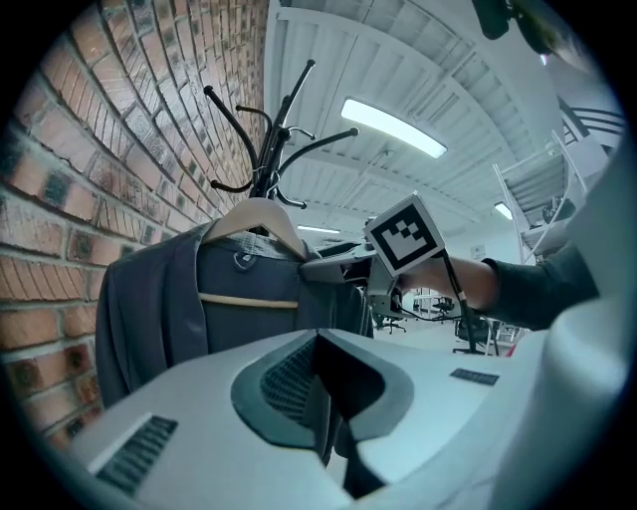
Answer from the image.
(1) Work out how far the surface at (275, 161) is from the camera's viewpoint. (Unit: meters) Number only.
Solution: 0.296
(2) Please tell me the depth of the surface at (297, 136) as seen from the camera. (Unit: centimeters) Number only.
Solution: 214.5
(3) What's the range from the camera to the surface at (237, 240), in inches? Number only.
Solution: 8.2
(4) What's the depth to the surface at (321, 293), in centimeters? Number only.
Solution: 23.1
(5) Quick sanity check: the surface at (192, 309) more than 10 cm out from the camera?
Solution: yes
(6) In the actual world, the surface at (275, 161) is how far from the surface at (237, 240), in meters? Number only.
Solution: 0.199
